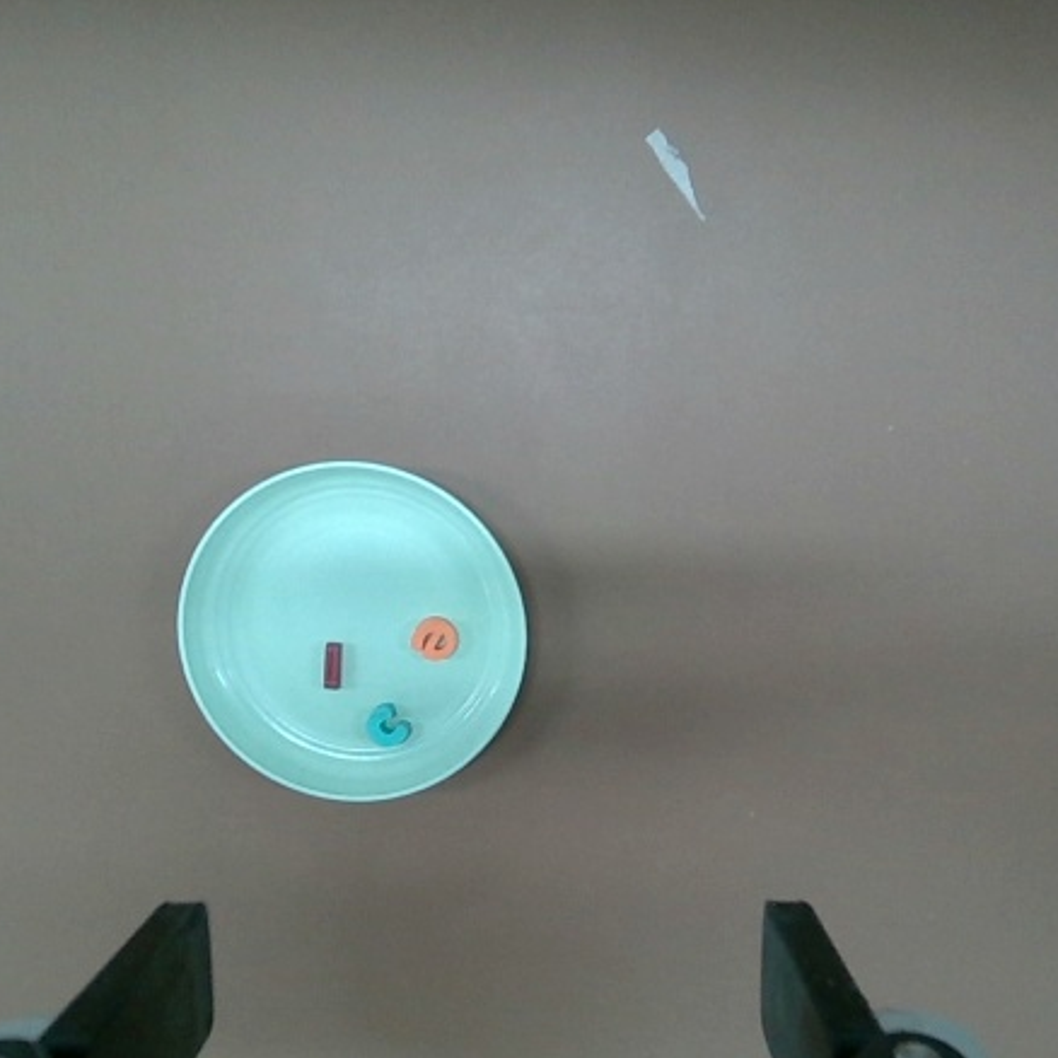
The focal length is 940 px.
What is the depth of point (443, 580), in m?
0.543
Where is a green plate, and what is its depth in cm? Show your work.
Pixel: (344, 551)
Opposite edges: (179, 631), (525, 631)
Apparent span = 525 − 179 = 346 px
Actual span ≈ 19.7 cm
Depth = focal length × actual span / apparent span = 940 × 19.7 / 346 = 53.5 cm
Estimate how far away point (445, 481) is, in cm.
54.0
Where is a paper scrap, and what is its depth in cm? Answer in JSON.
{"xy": [663, 146], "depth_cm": 50.9}
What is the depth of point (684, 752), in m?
0.566
